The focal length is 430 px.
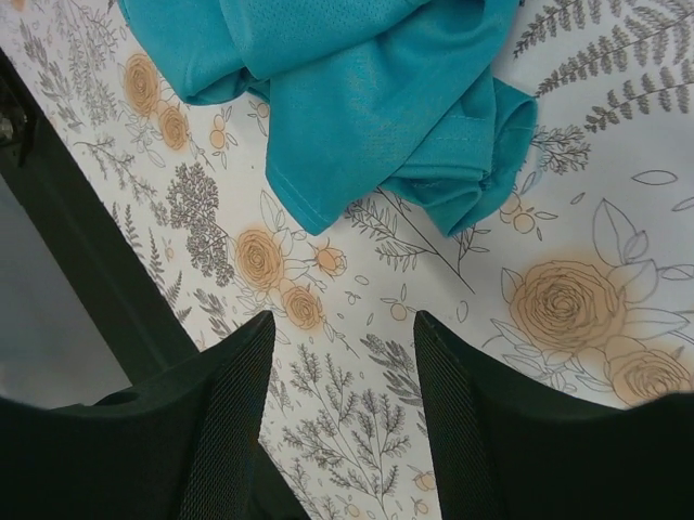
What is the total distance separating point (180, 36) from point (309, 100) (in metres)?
0.055

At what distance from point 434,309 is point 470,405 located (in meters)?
0.129

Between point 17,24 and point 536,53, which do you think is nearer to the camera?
point 536,53

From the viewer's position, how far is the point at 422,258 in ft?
0.667

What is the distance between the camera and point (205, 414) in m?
0.076

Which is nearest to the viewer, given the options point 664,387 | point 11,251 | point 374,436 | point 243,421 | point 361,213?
point 243,421

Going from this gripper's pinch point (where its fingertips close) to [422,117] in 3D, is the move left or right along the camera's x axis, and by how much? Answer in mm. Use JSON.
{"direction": "right", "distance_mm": 27}

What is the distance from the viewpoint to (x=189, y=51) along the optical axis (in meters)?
0.161

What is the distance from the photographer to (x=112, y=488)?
0.053 m

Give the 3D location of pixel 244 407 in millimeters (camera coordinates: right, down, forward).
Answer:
(-25, 35, 103)

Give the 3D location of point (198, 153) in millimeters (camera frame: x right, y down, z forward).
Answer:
(-95, -71, 271)

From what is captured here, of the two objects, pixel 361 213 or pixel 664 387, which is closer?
pixel 664 387

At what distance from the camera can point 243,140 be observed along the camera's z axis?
0.248m

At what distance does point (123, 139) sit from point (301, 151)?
20.7 centimetres

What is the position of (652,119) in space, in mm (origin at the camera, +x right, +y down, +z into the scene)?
(103, -49, 143)

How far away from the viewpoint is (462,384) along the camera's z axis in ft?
0.280

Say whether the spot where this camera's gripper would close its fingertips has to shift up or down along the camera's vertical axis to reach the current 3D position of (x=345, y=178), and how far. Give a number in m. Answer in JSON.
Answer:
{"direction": "up", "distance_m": 0.053}

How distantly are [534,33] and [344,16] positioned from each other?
0.242 feet

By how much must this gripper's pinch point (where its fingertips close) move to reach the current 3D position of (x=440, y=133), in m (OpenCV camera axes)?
(0.034, -0.065, 0.000)

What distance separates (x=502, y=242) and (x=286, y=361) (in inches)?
6.20

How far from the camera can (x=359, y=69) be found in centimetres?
14.4

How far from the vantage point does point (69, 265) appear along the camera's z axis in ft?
1.357

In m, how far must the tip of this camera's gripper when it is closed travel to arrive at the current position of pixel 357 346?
0.094

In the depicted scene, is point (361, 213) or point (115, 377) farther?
point (115, 377)

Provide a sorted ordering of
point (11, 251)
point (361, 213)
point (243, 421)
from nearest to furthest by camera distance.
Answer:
point (243, 421) < point (361, 213) < point (11, 251)

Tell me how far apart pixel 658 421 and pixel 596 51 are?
0.503 ft

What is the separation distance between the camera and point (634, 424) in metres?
0.039
